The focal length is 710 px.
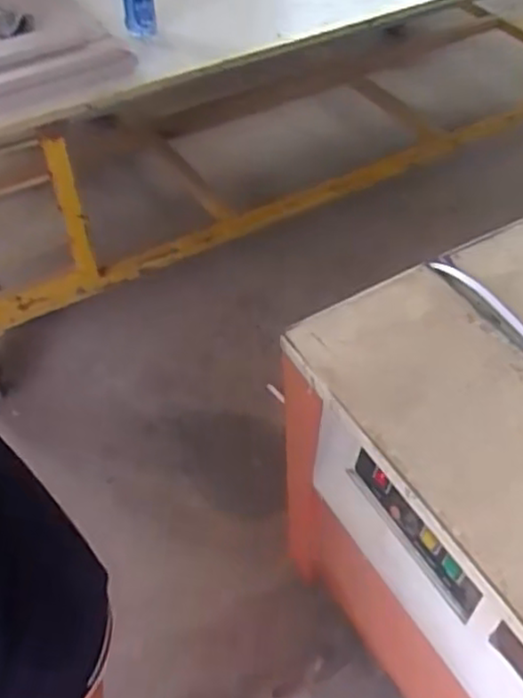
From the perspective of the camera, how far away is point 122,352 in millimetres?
1780

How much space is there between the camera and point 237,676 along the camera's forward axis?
1.326 metres

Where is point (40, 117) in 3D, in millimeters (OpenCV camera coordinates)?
(-384, -402, 1292)

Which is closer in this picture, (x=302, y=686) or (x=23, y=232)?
(x=302, y=686)

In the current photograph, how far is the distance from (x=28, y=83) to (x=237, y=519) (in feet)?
3.012

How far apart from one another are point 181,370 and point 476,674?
112.2cm

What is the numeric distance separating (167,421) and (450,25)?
1.868m

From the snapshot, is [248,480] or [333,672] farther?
[248,480]

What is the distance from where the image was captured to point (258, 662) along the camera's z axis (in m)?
1.335

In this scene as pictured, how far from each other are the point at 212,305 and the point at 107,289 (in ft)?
0.869

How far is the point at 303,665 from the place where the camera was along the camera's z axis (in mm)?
1313

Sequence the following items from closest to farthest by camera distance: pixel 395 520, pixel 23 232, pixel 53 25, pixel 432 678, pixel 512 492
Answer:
pixel 512 492
pixel 395 520
pixel 432 678
pixel 53 25
pixel 23 232

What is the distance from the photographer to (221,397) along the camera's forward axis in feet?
6.049

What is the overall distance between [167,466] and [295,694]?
1.791ft

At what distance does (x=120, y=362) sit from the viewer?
1777 mm

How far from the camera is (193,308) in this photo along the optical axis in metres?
1.834

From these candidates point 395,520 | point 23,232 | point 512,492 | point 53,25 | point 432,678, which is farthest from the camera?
point 23,232

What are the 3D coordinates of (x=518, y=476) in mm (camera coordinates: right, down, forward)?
(297, 147, 801)

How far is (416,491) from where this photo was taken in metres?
0.769

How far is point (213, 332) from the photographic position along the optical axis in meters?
1.845

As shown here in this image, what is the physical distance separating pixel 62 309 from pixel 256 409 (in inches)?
20.66

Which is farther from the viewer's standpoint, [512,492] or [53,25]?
[53,25]

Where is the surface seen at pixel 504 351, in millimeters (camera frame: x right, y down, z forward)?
(313, 3, 899)
